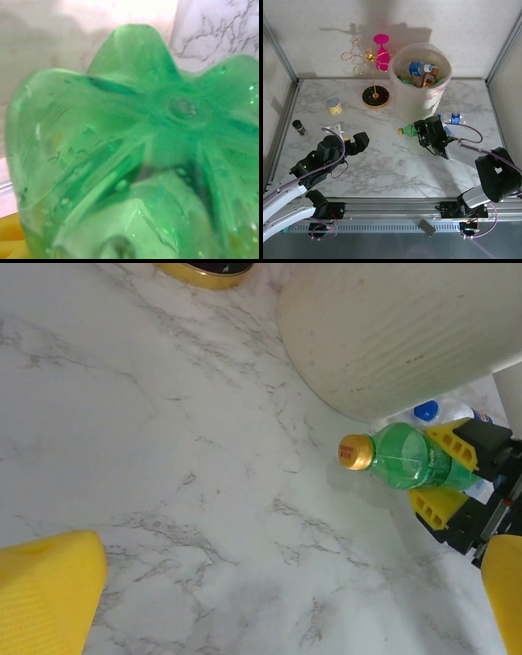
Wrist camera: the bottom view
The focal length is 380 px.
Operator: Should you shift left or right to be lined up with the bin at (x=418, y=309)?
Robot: Should be right.
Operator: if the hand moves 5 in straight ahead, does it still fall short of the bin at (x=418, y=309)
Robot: Yep
